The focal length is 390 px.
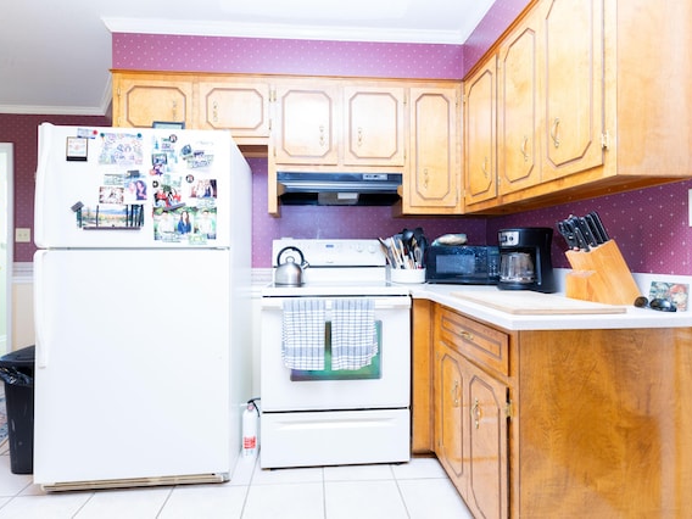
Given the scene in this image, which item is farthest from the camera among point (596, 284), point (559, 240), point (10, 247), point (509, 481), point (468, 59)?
point (10, 247)

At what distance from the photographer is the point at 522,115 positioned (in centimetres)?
168

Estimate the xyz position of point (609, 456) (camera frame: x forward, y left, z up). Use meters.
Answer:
(1.17, -0.79, -0.59)

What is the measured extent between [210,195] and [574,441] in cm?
162

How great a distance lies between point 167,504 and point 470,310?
4.94ft

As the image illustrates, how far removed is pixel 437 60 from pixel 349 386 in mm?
2019

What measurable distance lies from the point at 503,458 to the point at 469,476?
353 mm

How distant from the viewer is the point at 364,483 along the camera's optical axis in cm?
180

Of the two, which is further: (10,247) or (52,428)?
(10,247)

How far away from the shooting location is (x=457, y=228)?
2.72 metres

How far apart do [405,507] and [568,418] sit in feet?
2.78

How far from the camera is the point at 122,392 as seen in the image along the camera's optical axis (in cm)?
166

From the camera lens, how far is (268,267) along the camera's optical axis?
2.56 metres

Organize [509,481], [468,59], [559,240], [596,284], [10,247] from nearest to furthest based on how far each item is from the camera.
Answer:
1. [509,481]
2. [596,284]
3. [559,240]
4. [468,59]
5. [10,247]

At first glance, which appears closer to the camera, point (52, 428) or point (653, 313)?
point (653, 313)

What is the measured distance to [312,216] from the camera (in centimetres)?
260

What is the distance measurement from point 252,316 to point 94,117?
265cm

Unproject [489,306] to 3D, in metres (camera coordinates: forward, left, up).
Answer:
(1.34, -0.49, -0.16)

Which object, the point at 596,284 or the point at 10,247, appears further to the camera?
the point at 10,247

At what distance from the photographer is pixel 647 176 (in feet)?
4.00

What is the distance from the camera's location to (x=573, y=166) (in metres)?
1.37

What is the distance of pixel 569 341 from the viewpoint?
46.1 inches

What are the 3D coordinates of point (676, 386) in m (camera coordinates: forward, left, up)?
(1.20, -1.01, -0.39)
